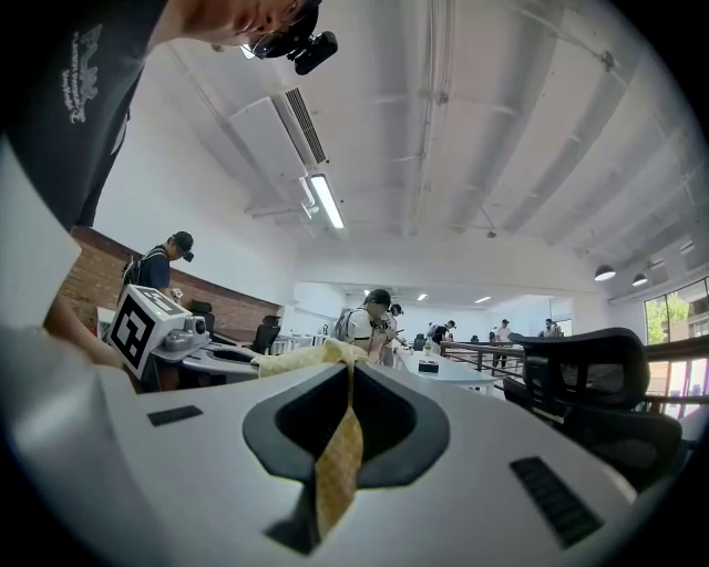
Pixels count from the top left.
Comparing pixel <324, 269> and pixel <237, 245>, the more distant object is pixel <324, 269>.
The distance from pixel <312, 157> to pixel <338, 182> is 1.18 metres.
The Euclidean distance from pixel <450, 199> to pixel <482, 253> measures 1.76 metres.
The distance between the lens and pixel <338, 182> is 2.80 metres.
